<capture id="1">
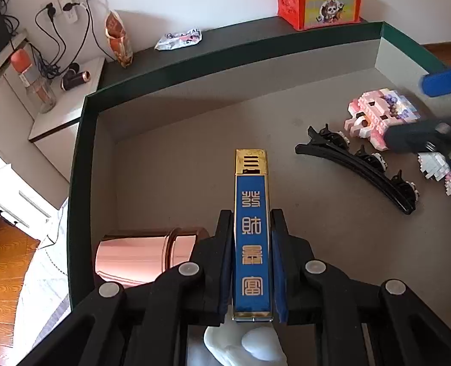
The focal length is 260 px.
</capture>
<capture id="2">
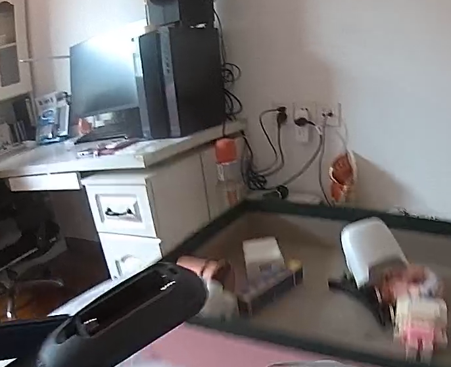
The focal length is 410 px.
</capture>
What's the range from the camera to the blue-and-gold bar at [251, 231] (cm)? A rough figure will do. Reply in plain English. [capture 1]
Looks like 10 cm.
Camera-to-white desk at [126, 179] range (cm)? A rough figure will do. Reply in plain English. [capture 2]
I'd say 118 cm.
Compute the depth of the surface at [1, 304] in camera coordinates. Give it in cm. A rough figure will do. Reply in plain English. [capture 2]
That's 189 cm.
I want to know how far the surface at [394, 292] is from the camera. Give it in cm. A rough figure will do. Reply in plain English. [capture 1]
It's about 6 cm away.
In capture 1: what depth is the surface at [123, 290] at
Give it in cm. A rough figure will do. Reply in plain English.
7 cm.
